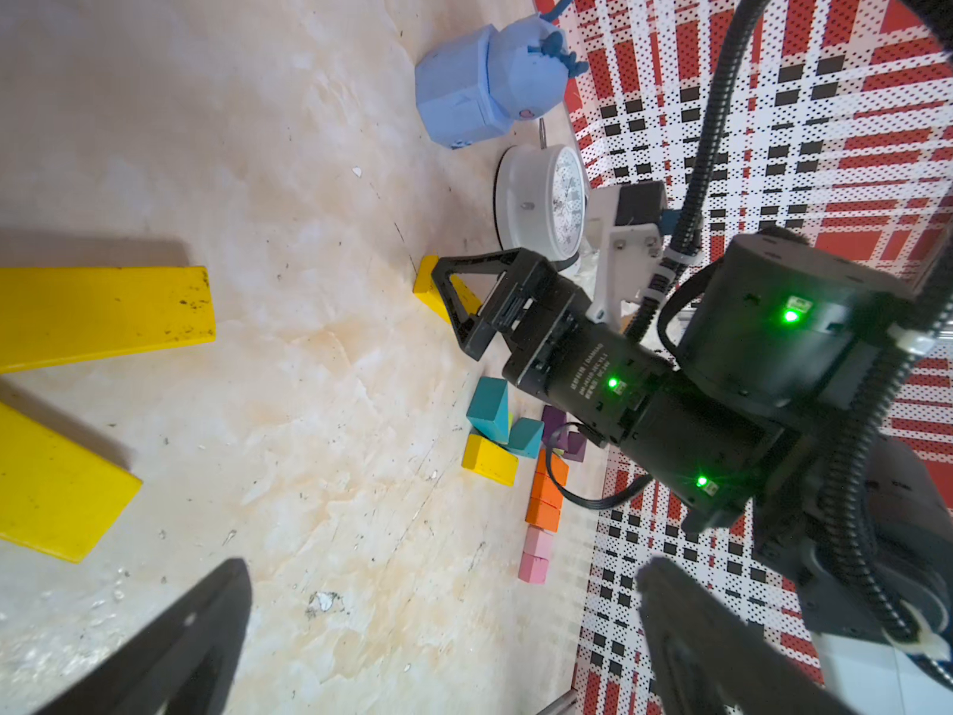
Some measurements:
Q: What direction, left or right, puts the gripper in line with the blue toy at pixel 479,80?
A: Right, that's it.
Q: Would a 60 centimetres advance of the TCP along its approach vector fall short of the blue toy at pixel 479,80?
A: No.
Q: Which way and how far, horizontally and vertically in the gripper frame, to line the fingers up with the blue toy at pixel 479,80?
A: Move the gripper 2.3 centimetres to the right and 11.8 centimetres up.
